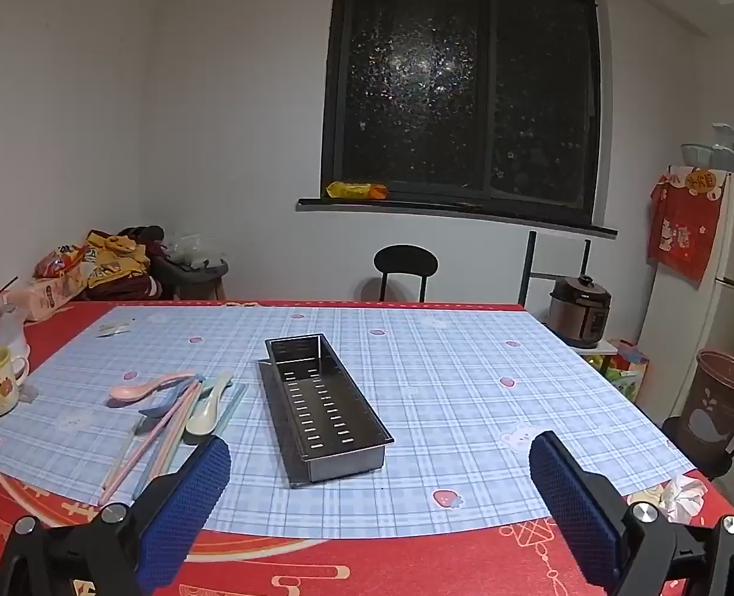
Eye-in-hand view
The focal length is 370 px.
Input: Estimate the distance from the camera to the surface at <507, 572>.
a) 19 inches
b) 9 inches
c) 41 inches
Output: b
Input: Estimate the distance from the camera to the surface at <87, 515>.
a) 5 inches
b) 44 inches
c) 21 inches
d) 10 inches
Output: d
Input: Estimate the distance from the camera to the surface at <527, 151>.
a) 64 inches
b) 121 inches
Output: a
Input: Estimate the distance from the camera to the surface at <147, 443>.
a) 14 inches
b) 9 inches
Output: a
